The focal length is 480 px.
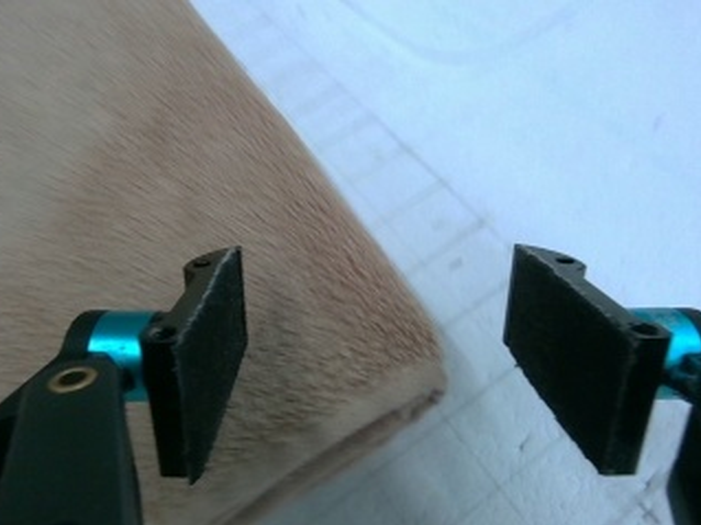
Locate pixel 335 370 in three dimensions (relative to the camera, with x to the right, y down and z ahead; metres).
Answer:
(-0.004, 0.024, 0.108)

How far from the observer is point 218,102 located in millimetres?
170

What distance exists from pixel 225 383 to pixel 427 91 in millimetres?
136

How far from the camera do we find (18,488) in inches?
1.84

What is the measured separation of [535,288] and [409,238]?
6.1 cm

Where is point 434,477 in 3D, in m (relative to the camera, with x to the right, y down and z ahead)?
(0.020, 0.053, 0.117)

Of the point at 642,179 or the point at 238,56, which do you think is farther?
the point at 238,56

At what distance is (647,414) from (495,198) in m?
0.093

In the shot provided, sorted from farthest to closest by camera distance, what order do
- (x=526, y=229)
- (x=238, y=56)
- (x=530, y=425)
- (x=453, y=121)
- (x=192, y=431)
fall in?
(x=238, y=56)
(x=453, y=121)
(x=526, y=229)
(x=530, y=425)
(x=192, y=431)

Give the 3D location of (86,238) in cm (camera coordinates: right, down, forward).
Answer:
(-8.8, -0.8, 15.5)

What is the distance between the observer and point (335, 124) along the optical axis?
0.173m

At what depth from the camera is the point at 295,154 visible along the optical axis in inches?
6.07

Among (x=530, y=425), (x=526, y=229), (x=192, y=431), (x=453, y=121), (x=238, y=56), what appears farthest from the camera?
(x=238, y=56)

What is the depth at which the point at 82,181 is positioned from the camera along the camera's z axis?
16.6 centimetres

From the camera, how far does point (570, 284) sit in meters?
0.082

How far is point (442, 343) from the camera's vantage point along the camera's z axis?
0.416ft

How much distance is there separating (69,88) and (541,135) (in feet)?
0.595

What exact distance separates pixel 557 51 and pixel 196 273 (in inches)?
6.42

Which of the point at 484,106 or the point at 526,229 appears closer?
the point at 526,229

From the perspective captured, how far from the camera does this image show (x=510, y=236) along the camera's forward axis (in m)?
0.147

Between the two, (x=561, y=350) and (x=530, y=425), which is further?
(x=530, y=425)

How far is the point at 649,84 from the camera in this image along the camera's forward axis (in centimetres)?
17.1

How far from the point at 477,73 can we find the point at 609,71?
0.151ft
